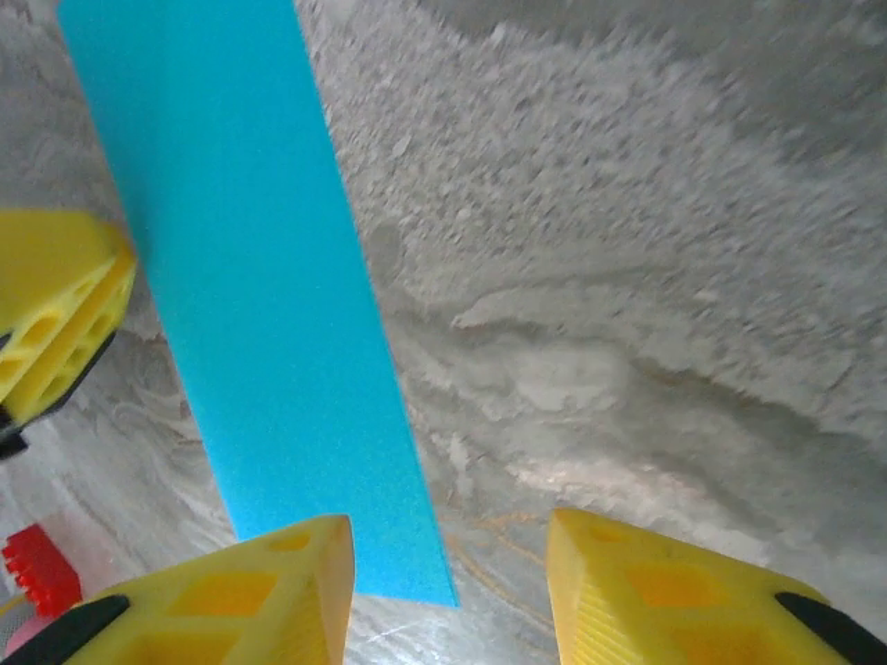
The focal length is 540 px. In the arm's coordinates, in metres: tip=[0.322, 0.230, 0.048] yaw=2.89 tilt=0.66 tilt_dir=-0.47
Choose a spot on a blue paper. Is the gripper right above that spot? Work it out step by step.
Blue paper: at (201, 93)
Going straight down, the gripper lands at: (539, 459)
Gap right in the picture: about -0.102 m
Gap up in the picture: about 0.081 m
Picture right, in the arm's axes = (cos(yaw), sin(yaw)) = (cos(2.89), sin(2.89)) = (-0.969, 0.249)
Picture up, in the arm's axes = (-sin(yaw), cos(yaw)) = (-0.249, -0.969)
Move = gap right * picture right + gap up * picture up = -0.102 * (-0.969, 0.249) + 0.081 * (-0.249, -0.969) = (0.079, -0.104) m
Target = tip + move = (0.322, 0.230) + (0.079, -0.104) = (0.401, 0.126) m
Length of the move = sqrt(0.079^2 + (-0.104)^2) = 0.131 m
Lined up (within 0.02 m)? 0.131 >= 0.02, so no
